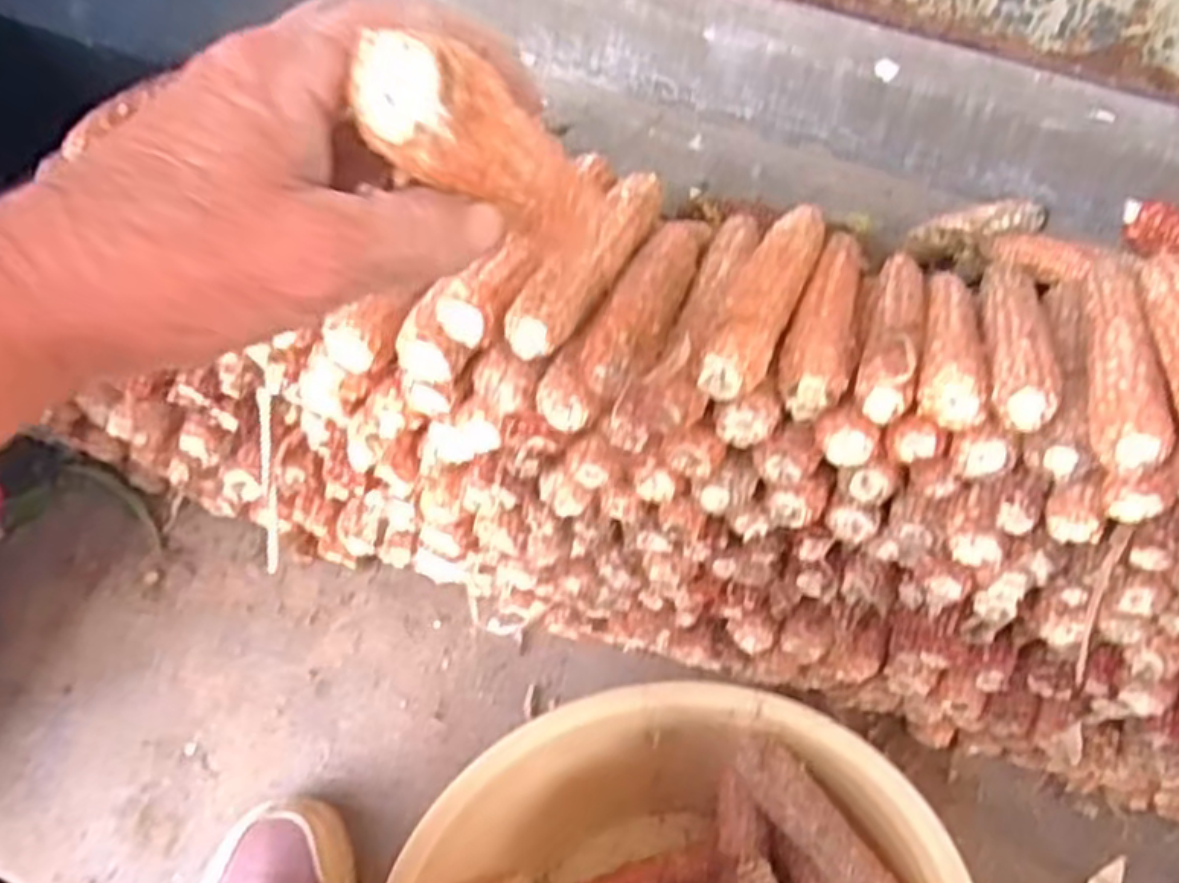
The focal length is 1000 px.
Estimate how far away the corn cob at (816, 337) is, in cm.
49.4
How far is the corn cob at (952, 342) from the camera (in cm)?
48.5
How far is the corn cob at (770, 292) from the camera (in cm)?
48.3
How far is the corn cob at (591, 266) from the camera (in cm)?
47.0
